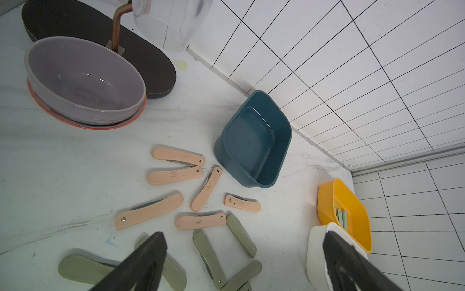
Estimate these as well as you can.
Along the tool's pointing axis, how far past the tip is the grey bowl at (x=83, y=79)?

About 18.8 cm along the axis.

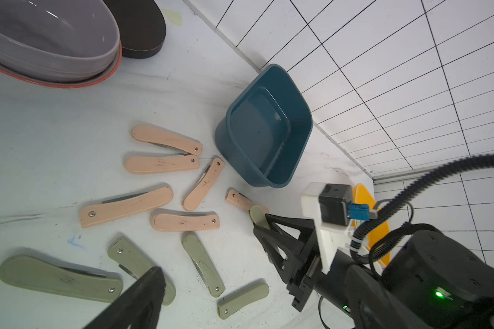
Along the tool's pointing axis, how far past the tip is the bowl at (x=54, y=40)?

About 17.3 cm along the axis.

